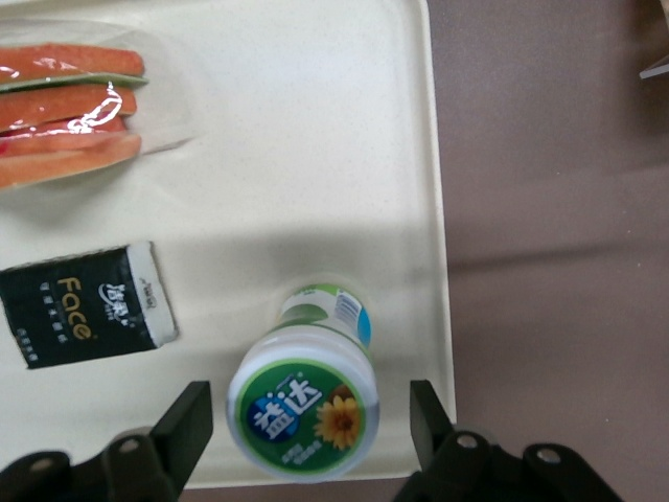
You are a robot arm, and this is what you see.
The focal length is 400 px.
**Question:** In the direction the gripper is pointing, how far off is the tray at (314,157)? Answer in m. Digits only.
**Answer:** 0.059

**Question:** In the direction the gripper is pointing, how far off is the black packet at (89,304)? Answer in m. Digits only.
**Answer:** 0.042

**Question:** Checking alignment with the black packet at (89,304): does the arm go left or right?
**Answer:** left

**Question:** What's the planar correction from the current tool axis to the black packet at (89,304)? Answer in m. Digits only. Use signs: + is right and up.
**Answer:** (-0.112, 0.022)

